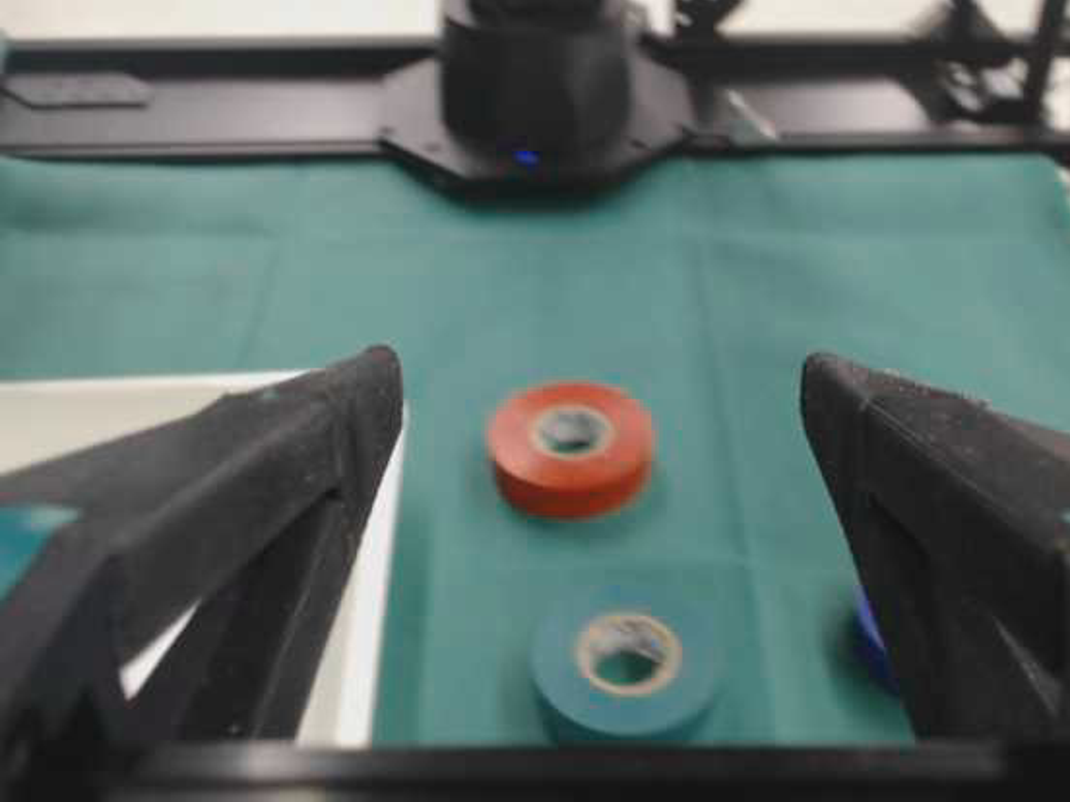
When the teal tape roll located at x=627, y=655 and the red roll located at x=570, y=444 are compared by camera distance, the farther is the red roll.
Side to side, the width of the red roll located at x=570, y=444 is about 0.07 meters.
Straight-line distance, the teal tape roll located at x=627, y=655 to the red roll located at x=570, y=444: 0.13 meters.
